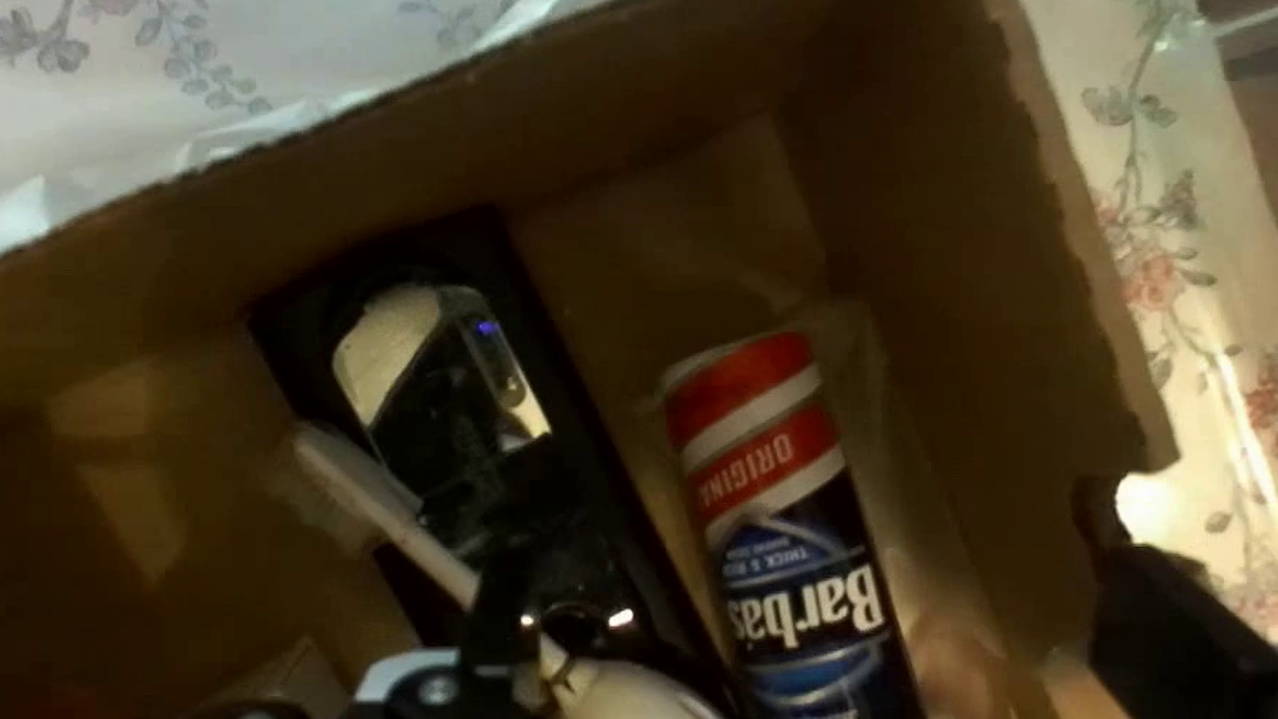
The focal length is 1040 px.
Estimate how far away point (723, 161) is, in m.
0.253
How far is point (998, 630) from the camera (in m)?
0.241
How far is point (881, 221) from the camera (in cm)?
21.9
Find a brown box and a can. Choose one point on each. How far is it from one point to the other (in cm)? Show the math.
Brown box: pixel (763, 141), depth ≈ 25.4 cm
Can: pixel (820, 647), depth ≈ 20.8 cm
Difference in the image plane ≈ 11.5 cm
Depth difference = 25.4 − 20.8 = 4.6 cm
Total distance = √(difference in the image plane² + depth difference²) = √(11.5² + 4.6²) = 12.4 cm
